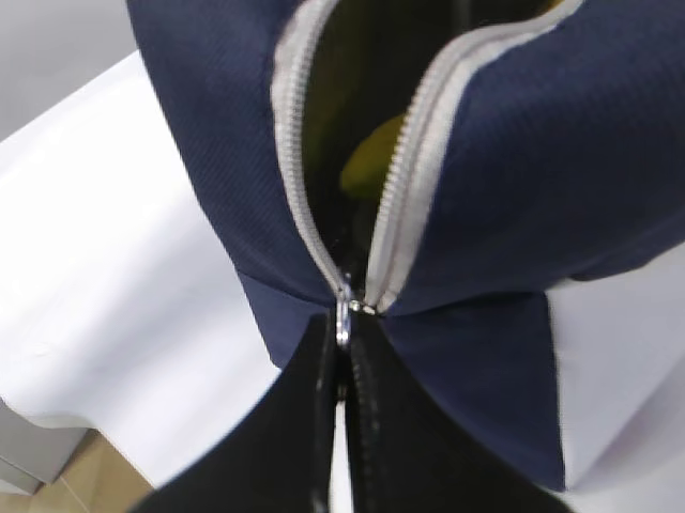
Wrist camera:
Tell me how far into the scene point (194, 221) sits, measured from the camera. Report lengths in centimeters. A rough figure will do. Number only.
39
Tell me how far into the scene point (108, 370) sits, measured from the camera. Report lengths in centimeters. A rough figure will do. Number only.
31
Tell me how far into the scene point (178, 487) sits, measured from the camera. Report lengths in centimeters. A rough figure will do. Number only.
6
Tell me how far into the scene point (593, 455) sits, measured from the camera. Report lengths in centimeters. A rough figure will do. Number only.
20
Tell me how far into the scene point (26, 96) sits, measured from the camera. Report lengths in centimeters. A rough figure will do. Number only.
103
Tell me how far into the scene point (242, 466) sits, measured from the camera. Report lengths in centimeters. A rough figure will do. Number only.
6
